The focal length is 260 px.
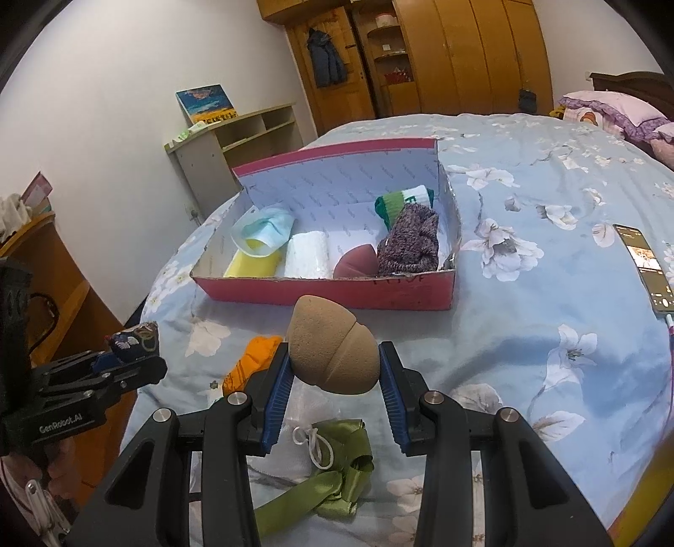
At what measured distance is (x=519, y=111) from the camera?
5.956 feet

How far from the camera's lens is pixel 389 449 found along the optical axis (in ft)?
0.50

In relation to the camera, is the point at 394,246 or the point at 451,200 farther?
the point at 451,200

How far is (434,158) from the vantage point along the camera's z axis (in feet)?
0.83

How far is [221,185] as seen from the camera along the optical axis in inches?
53.46

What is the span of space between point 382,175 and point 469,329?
20.9 centimetres

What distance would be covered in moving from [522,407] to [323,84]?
3586 millimetres

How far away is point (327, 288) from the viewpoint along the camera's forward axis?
0.22 m

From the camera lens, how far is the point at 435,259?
0.18 m

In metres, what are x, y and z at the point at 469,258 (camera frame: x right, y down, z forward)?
(0.129, -0.023, 0.233)

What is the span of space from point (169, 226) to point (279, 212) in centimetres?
141.2

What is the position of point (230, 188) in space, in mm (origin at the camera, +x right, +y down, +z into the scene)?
(-635, -554, 1364)

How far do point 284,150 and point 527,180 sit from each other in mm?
2265

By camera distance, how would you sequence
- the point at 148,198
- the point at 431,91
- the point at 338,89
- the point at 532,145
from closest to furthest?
the point at 532,145, the point at 148,198, the point at 431,91, the point at 338,89

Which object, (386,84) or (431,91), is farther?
(386,84)

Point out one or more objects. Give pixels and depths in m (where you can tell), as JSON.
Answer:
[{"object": "white roll", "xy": [308, 255], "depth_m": 0.270}, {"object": "phone", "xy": [647, 265]}, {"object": "dark red sponge", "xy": [356, 263], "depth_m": 0.214}, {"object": "tan egg-shaped sponge", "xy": [333, 347], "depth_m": 0.103}, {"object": "white bag", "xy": [279, 443]}]

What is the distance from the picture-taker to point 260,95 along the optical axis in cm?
199.8

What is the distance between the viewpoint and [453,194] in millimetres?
225
